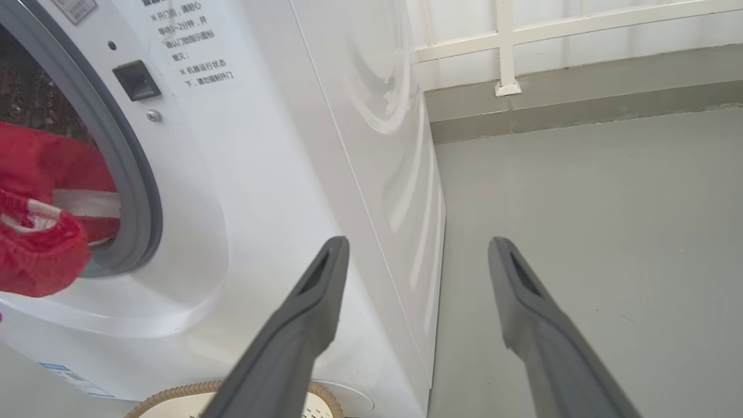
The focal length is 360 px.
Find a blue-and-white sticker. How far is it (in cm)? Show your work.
Pixel: (57, 368)
Edges: (48, 363), (104, 397)
Apparent span = sqrt((104 - 48)^2 + (397 - 363)^2) = 66 px
True span: about 10.5 cm
Distance = focal length * true span / apparent span = 360 * 10.5 / 66 = 57.3 cm
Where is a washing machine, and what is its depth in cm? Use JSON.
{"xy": [217, 40], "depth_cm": 17.5}
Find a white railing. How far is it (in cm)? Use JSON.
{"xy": [619, 19], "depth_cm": 98.1}
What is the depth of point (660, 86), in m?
0.924
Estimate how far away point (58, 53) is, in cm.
20.9
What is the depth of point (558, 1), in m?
1.012
